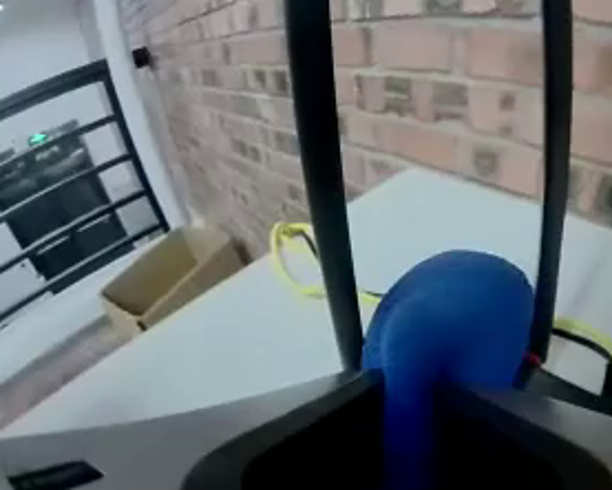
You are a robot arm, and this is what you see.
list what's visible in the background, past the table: brick wall, cardboard box, black railing, green lit sign
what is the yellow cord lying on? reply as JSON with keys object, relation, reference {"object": "yellow cord", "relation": "on", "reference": "white table"}
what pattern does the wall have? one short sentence It has rows of reddish bricks with pale mortar lines and some darker patches.
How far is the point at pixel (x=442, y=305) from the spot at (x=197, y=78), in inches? 41.3in
